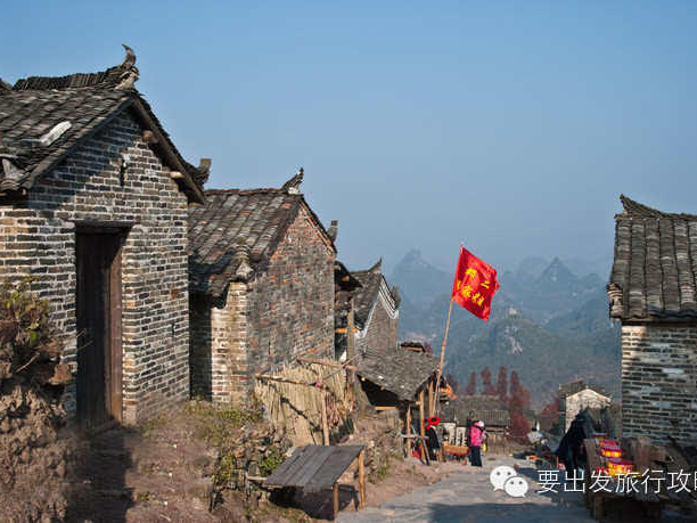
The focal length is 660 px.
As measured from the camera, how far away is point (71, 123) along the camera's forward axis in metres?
8.50

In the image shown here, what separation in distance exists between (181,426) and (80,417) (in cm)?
153

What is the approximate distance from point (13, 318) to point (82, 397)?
3104 millimetres

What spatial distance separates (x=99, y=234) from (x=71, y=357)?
6.51 feet

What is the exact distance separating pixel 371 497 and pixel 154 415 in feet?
13.7

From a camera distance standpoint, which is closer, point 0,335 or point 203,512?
point 0,335

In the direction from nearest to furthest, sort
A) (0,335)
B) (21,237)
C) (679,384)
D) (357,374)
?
1. (0,335)
2. (21,237)
3. (679,384)
4. (357,374)

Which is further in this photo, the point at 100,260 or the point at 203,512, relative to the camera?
the point at 100,260

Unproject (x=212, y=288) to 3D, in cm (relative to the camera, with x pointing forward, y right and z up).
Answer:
(1168, -242, -49)

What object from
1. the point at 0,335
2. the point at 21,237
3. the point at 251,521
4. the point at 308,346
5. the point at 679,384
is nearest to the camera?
the point at 0,335

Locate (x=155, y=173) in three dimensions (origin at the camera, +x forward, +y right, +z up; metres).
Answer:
(10.41, -3.06, 1.39)

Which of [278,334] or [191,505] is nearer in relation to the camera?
[191,505]

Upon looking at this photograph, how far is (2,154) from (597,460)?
8.84 metres

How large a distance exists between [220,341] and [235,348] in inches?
12.5

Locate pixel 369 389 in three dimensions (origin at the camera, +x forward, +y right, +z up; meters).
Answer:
(20.26, 0.65, -3.94)

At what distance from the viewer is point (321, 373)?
13900 millimetres

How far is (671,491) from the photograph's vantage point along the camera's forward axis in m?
8.42

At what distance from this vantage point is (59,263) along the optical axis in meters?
8.27

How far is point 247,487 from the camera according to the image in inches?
387

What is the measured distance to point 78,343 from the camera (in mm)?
9177

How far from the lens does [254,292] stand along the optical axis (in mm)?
12397

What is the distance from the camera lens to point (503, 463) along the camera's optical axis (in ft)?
76.6

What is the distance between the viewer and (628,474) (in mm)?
9041
